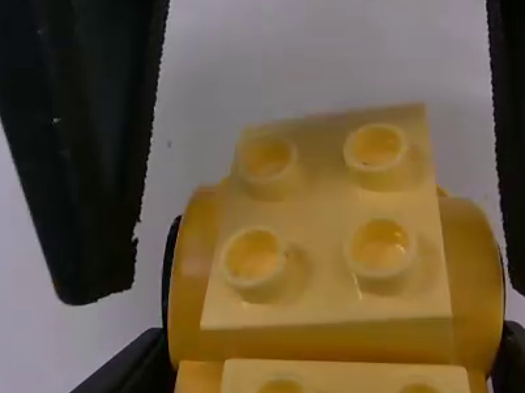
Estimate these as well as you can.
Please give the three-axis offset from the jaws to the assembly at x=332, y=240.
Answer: Right: 0 millimeters, up: 32 millimeters, back: 10 millimeters
